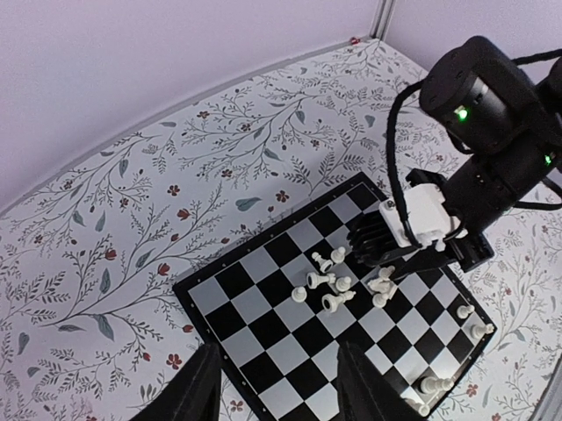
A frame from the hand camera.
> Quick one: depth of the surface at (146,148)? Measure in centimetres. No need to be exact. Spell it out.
Forty-one centimetres.
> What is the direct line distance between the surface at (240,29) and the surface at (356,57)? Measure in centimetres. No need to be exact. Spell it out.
Twenty-seven centimetres.
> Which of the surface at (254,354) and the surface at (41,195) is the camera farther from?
The surface at (41,195).
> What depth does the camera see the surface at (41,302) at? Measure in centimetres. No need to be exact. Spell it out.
Twenty-eight centimetres.
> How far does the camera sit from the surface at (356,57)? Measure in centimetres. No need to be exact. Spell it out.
Fifty-eight centimetres.
